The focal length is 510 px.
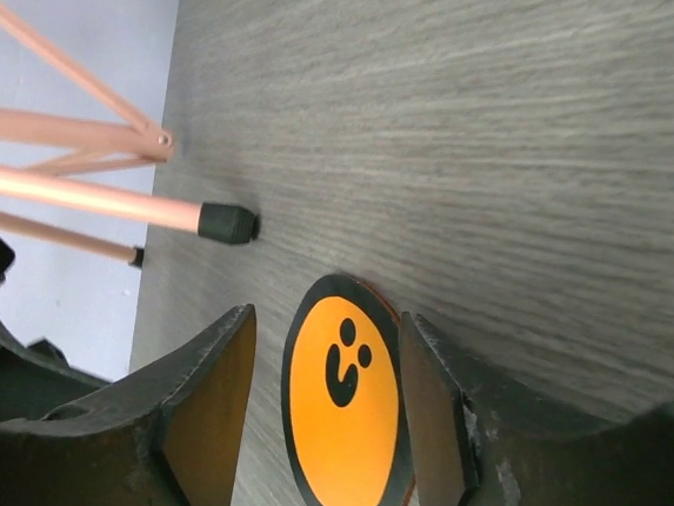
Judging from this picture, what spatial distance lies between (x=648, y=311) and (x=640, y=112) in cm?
4.1

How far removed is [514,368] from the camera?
0.12 m

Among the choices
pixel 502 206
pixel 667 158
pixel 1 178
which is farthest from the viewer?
pixel 1 178

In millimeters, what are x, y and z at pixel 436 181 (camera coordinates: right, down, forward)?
(29, -21, 150)

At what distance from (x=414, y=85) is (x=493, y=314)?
0.08 m

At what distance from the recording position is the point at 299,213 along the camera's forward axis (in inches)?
8.47

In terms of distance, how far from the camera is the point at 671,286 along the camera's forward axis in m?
0.10

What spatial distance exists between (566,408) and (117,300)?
0.46 metres

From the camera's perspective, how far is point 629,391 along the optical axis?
10.1 centimetres

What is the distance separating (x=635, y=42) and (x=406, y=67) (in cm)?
7.4

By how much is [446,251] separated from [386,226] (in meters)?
0.03

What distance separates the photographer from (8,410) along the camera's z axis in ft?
0.63

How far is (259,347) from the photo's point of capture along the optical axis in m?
0.24

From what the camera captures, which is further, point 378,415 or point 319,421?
point 319,421

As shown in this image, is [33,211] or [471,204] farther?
[33,211]

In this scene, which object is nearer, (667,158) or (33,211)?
(667,158)

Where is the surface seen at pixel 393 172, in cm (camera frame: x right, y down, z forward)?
(1.8, -2.6, 16.7)

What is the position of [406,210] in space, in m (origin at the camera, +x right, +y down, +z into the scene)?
(0.022, -0.013, 0.160)

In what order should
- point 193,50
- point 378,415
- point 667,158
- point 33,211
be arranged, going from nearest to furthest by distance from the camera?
1. point 667,158
2. point 378,415
3. point 193,50
4. point 33,211

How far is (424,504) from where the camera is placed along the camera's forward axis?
0.11 m

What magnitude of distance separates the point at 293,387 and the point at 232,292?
0.08 metres

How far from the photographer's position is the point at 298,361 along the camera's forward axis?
200mm

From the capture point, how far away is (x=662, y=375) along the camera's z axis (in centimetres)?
9.6
